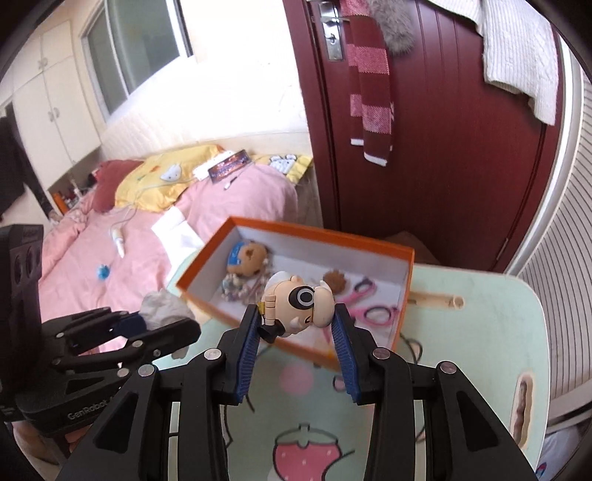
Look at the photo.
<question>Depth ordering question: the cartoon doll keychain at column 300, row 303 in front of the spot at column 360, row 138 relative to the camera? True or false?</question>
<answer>true</answer>
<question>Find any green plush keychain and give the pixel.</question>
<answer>can't see any green plush keychain</answer>
